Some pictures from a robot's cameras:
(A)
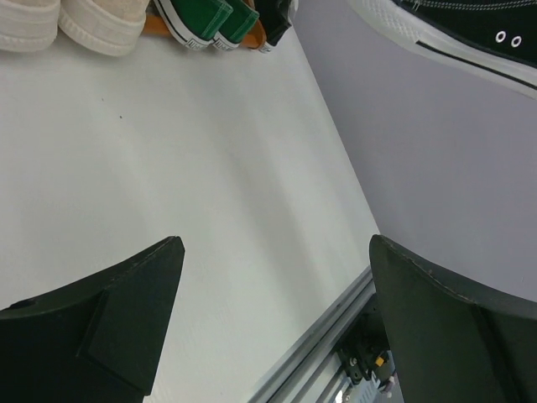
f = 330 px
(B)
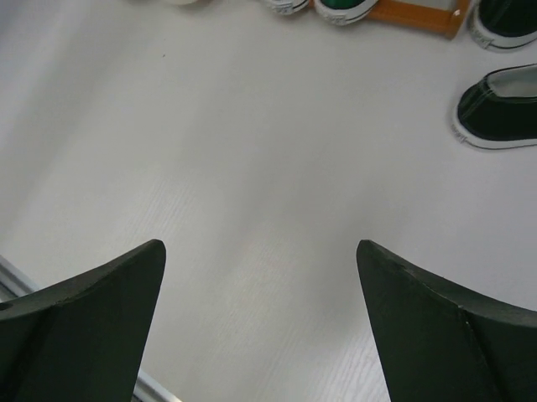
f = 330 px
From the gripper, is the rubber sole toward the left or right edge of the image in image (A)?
Right
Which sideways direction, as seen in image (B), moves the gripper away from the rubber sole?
Left
